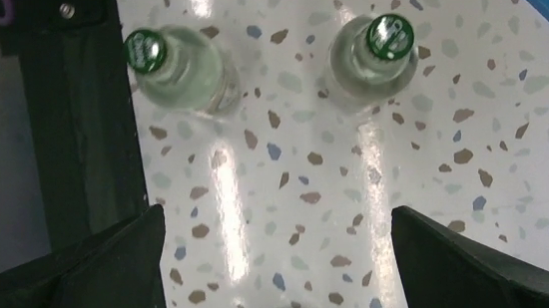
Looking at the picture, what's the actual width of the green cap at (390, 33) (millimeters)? 26 mm
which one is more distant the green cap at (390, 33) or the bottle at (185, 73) the bottle
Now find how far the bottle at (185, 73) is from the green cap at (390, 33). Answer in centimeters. 13.2 cm
